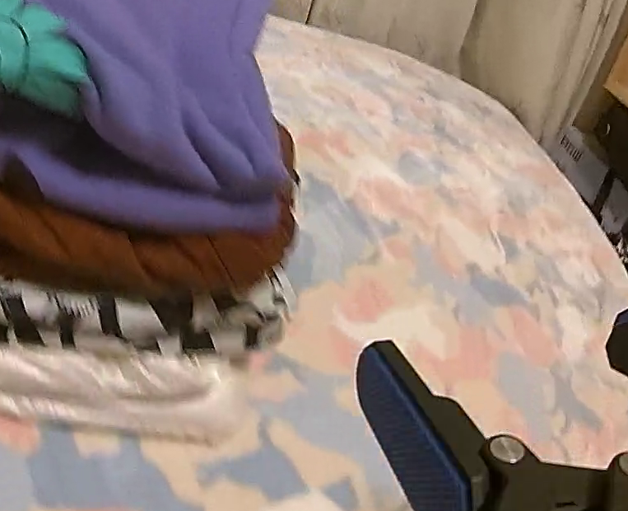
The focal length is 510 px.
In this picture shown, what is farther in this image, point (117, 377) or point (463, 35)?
point (463, 35)

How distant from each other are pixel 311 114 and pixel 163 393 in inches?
27.37

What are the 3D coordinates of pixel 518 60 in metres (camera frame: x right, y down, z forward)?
(0.737, -0.617, 1.548)

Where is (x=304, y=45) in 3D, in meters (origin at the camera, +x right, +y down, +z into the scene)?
(-0.005, -0.541, 1.253)

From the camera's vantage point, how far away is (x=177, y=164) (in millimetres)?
259

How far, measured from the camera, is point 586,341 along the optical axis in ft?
2.696

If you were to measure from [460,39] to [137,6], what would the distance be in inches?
62.66

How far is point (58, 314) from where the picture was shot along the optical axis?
287 millimetres

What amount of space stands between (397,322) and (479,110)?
104.8 cm

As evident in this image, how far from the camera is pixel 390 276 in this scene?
0.690 meters

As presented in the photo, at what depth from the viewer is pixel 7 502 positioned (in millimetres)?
293

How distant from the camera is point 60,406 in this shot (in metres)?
0.345

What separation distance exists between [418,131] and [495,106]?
25.34 inches

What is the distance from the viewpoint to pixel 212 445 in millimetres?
411

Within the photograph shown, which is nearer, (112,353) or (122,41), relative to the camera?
(122,41)

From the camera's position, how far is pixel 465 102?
1438 mm

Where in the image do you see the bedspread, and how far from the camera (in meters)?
[470, 189], 1.015 meters

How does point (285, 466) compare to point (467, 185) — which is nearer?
point (285, 466)
